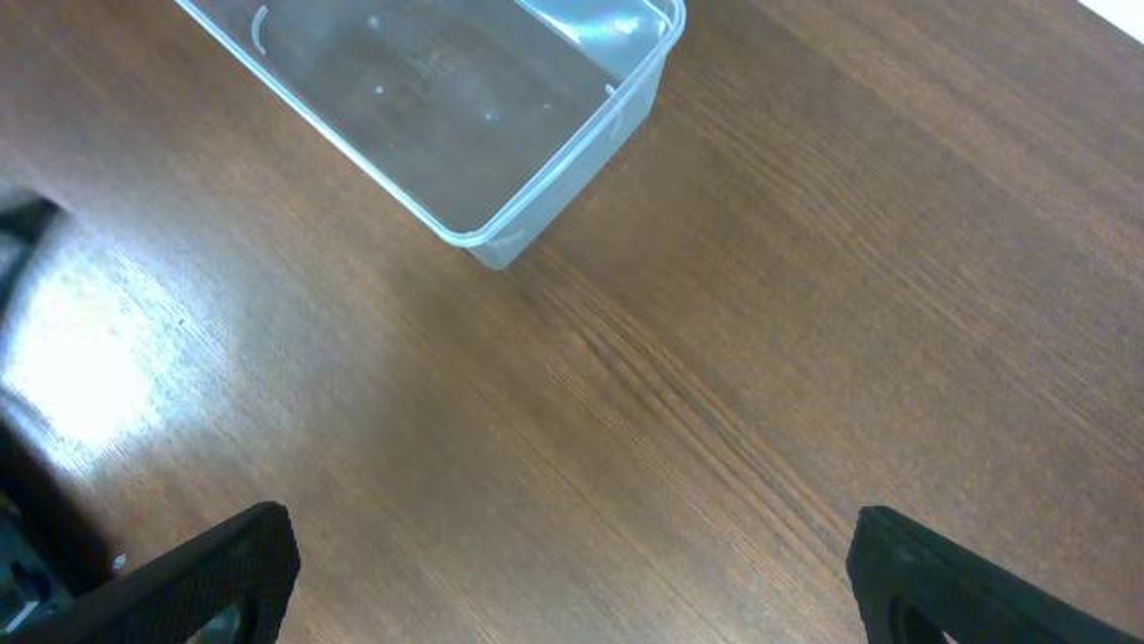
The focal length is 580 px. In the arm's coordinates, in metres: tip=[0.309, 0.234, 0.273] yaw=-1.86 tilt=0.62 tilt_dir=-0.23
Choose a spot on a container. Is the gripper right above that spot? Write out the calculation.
Container: pixel (478, 97)
Going straight down, the gripper lands at: (585, 459)
Offset right in the picture ≈ -0.079 m
Offset up in the picture ≈ 0.256 m
Picture right, in the arm's axes = (cos(yaw), sin(yaw)) = (cos(-1.86), sin(-1.86)) = (-0.285, -0.958)
Picture up, in the arm's axes = (-sin(yaw), cos(yaw)) = (0.958, -0.285)
Move = offset right × picture right + offset up × picture up = -0.079 × (-0.285, -0.958) + 0.256 × (0.958, -0.285) = (0.268, 0.003) m
Goal = tip + move = (0.309, 0.234) + (0.268, 0.003) = (0.577, 0.237) m
Distance to move = √(0.268² + 0.003²) = 0.268 m
Lined up (within 0.02 m)? 0.268 ≥ 0.02, so no
